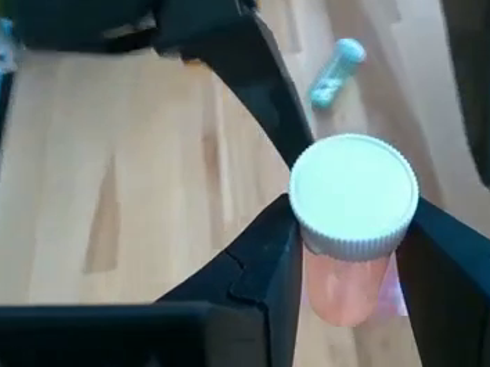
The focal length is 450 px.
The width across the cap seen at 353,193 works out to 0.024 m.
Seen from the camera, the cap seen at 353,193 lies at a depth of 0.084 m.
